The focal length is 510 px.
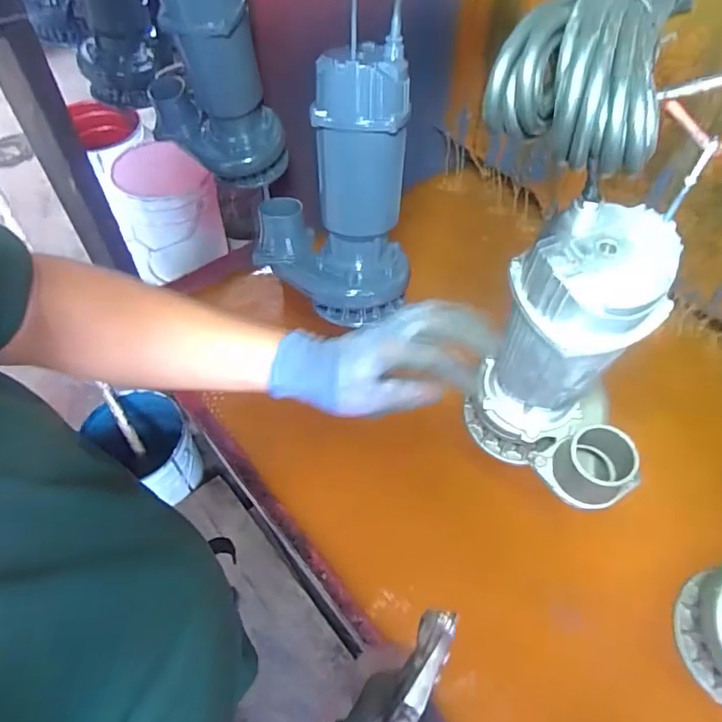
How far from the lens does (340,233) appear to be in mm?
762

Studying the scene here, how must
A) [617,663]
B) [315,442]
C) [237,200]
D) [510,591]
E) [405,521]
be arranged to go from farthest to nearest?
1. [237,200]
2. [315,442]
3. [405,521]
4. [510,591]
5. [617,663]

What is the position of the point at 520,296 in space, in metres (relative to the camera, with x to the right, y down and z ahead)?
(0.156, -0.064, 0.498)

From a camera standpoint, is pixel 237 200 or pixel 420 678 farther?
pixel 237 200

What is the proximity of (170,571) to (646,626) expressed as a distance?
970mm

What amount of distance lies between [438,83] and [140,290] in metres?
1.370

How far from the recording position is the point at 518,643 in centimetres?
100.3

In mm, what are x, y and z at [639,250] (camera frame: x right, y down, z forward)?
(243, -97, 445)

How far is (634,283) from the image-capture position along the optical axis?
43.4cm

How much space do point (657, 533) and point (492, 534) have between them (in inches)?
13.36

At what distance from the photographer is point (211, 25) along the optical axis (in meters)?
0.781

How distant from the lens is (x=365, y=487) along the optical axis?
133.2cm

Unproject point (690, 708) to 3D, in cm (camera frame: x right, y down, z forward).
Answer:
(57.6, 60.7, 89.0)

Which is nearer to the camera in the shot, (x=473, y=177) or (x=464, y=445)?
(x=464, y=445)

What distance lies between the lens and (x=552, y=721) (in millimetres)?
901

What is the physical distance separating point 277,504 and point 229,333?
2.504 ft

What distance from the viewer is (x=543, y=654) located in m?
0.979

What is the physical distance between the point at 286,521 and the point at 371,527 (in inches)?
10.29

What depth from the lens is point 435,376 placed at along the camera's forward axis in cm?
43.3

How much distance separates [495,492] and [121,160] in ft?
4.566

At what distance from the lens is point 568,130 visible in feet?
0.802

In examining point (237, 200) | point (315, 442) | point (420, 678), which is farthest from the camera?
point (237, 200)

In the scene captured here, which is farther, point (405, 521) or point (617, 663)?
point (405, 521)
